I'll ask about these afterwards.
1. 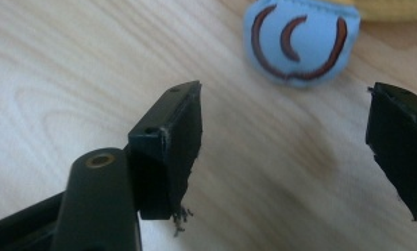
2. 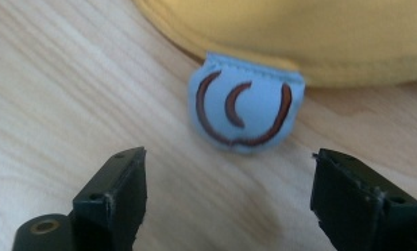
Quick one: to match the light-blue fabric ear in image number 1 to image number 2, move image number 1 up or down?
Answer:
down
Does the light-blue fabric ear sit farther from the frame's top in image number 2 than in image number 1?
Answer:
yes
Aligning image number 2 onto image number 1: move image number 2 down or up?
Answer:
up
